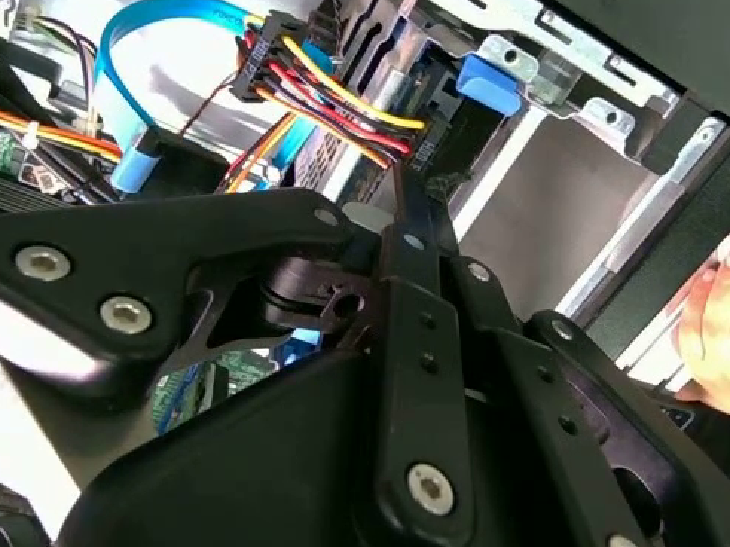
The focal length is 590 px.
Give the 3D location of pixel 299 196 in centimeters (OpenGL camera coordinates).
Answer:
(-1.3, 1.5, -11.3)

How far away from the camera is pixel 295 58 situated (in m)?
0.149

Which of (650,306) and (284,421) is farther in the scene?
(650,306)

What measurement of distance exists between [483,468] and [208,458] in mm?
38

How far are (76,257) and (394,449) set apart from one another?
0.045m

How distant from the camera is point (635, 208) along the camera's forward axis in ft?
0.552

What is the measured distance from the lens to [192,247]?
87 millimetres

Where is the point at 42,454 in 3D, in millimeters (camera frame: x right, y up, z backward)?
(-36, -20, -67)

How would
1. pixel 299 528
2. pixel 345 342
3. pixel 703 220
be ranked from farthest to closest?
1. pixel 703 220
2. pixel 345 342
3. pixel 299 528

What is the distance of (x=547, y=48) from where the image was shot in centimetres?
13.9

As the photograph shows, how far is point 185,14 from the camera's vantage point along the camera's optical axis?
164mm

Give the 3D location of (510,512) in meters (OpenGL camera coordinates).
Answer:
(0.019, -0.030, -0.077)

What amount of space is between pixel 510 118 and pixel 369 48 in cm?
6.4

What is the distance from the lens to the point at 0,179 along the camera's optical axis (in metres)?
0.284

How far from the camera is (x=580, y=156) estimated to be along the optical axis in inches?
9.05

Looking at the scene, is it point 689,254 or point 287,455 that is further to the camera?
point 689,254

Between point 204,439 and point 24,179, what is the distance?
27.3 centimetres

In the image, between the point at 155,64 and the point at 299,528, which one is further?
the point at 155,64

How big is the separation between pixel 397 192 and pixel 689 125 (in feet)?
0.266

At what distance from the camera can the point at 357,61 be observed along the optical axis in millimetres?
210

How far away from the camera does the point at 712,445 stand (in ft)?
1.629

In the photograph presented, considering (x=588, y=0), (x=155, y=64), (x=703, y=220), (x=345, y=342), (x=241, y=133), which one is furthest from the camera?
(x=241, y=133)

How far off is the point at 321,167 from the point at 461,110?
55mm
